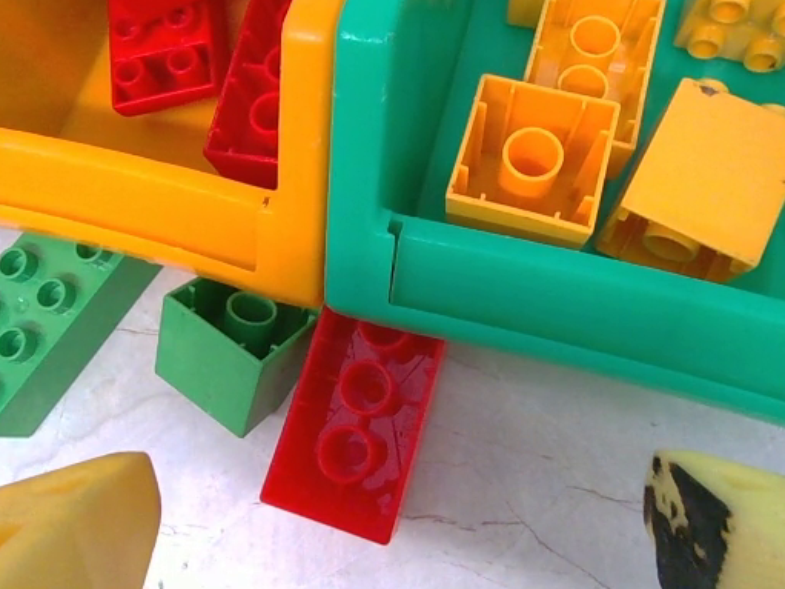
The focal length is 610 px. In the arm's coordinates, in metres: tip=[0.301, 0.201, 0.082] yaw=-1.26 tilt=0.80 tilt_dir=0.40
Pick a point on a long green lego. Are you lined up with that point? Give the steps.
Long green lego: at (22, 331)
Where the gripper would land if lowered vertically: (424, 477)
Gap right in the image: about -0.104 m
Gap up in the image: about 0.037 m
Image right, in the arm's axes = (cos(yaw), sin(yaw)) = (cos(-1.26), sin(-1.26)) = (0.306, -0.952)
Image up, in the arm's axes = (-sin(yaw), cos(yaw)) = (0.952, 0.306)
Move = gap right * image right + gap up * image up = -0.104 * (0.306, -0.952) + 0.037 * (0.952, 0.306) = (0.003, 0.110) m
Target = tip + move = (0.301, 0.201) + (0.003, 0.110) = (0.304, 0.311) m
Length of the move = sqrt(0.003^2 + 0.110^2) = 0.110 m
Lined up (within 0.02 m)? 0.110 >= 0.02, so no
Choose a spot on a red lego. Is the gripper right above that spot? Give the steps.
Red lego: at (355, 423)
Where the gripper would land if lowered vertically: (424, 477)
Gap right in the image: about -0.015 m
Gap up in the image: about 0.013 m
Image right, in the arm's axes = (cos(yaw), sin(yaw)) = (cos(-1.26), sin(-1.26)) = (0.306, -0.952)
Image up, in the arm's axes = (-sin(yaw), cos(yaw)) = (0.952, 0.306)
Move = gap right * image right + gap up * image up = -0.015 * (0.306, -0.952) + 0.013 * (0.952, 0.306) = (0.008, 0.018) m
Target = tip + move = (0.301, 0.201) + (0.008, 0.018) = (0.309, 0.219) m
Length of the move = sqrt(0.008^2 + 0.018^2) = 0.01970 m
Lined up (within 0.02 m)? 0.01970 < 0.02, so yes
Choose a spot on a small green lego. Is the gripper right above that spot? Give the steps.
Small green lego: at (234, 354)
Where the gripper would land if lowered vertically: (424, 477)
Gap right in the image: about -0.042 m
Gap up in the image: about 0.028 m
Image right, in the arm's axes = (cos(yaw), sin(yaw)) = (cos(-1.26), sin(-1.26)) = (0.306, -0.952)
Image up, in the arm's axes = (-sin(yaw), cos(yaw)) = (0.952, 0.306)
Move = gap right * image right + gap up * image up = -0.042 * (0.306, -0.952) + 0.028 * (0.952, 0.306) = (0.014, 0.049) m
Target = tip + move = (0.301, 0.201) + (0.014, 0.049) = (0.315, 0.250) m
Length of the move = sqrt(0.014^2 + 0.049^2) = 0.051 m
Lined up (within 0.02 m)? 0.051 >= 0.02, so no
